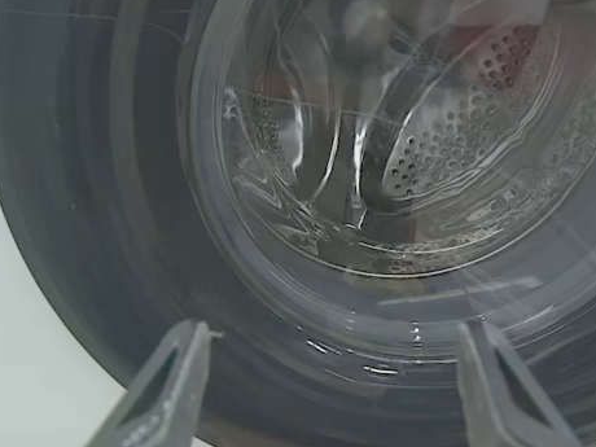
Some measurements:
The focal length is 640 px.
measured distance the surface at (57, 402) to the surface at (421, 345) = 10 inches
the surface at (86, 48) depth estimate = 13 inches
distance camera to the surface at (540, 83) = 15 inches
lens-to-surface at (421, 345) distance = 17 inches
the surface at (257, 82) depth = 15 inches
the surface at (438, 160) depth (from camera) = 17 inches
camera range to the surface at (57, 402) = 17 inches
